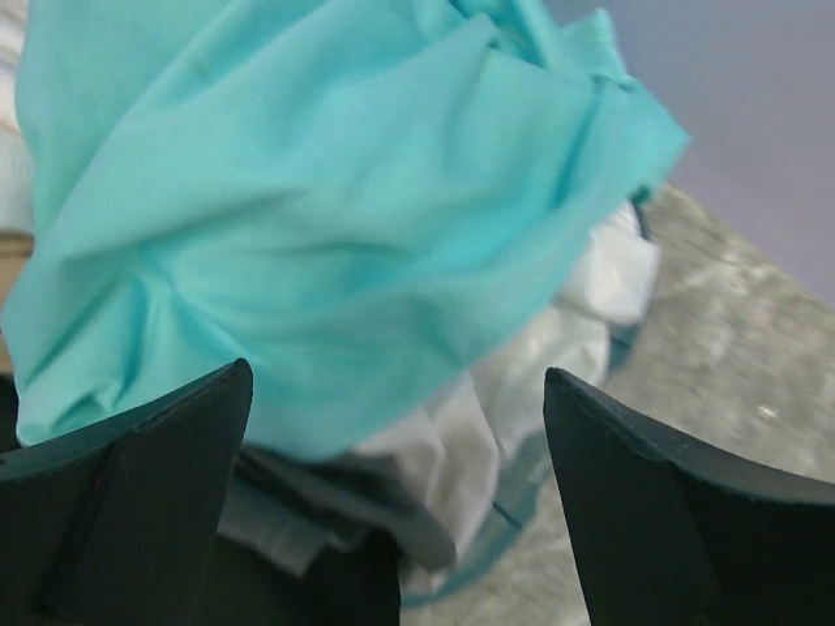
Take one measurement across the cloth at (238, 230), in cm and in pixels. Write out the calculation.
Real size ≈ 19.0 cm
Endpoints: (35, 230), (589, 230)
Apparent size = 589 − 35 = 554 px
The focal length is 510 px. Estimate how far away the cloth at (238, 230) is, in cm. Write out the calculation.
Distance = focal length × real size / apparent size = 510 × 19.0 / 554 = 17.5 cm
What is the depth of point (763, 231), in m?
0.34
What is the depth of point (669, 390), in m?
0.35
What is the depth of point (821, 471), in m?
0.37
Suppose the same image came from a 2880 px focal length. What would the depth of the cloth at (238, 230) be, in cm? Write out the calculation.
Distance = focal length × real size / apparent size = 2880 × 19.0 / 554 = 98.8 cm
